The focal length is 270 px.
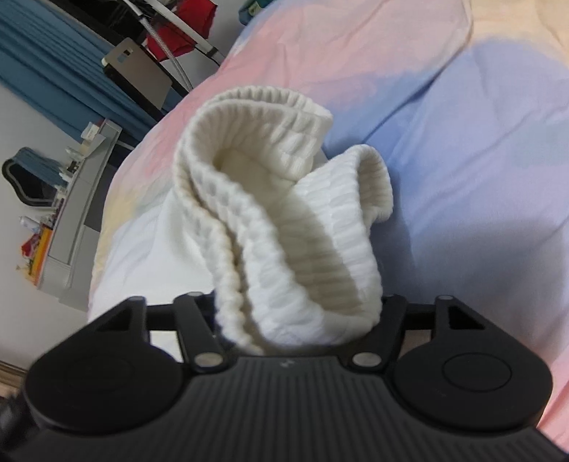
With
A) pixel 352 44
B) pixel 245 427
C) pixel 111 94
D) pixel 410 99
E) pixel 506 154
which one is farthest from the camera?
pixel 111 94

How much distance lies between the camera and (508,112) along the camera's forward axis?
13.3cm

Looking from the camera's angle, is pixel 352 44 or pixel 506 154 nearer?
pixel 506 154

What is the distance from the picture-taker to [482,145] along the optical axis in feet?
0.464

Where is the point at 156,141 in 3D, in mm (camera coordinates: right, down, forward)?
(-306, -211, 570)

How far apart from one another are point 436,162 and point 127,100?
6.844ft

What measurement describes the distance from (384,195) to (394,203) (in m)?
0.026

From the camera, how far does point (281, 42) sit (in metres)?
0.373

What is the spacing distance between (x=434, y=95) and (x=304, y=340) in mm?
212

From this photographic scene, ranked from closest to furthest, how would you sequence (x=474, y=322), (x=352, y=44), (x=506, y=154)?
(x=474, y=322) < (x=506, y=154) < (x=352, y=44)

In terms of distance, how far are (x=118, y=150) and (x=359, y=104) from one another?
217.7 cm

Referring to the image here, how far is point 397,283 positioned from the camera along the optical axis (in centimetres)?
15.3

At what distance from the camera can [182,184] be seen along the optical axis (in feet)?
0.350

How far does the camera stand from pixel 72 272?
1.072 m

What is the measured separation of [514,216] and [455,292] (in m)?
0.058

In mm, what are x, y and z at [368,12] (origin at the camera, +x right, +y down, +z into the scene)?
(120, -311, 278)

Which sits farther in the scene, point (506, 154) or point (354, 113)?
point (354, 113)

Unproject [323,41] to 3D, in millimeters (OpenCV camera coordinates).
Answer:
(54, -267, 311)

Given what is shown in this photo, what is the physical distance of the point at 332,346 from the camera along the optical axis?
0.077 metres

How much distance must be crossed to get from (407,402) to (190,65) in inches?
73.74

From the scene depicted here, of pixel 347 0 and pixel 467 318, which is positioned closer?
pixel 467 318

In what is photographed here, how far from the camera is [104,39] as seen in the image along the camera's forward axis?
123.2 cm

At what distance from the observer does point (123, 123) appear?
66.81 inches
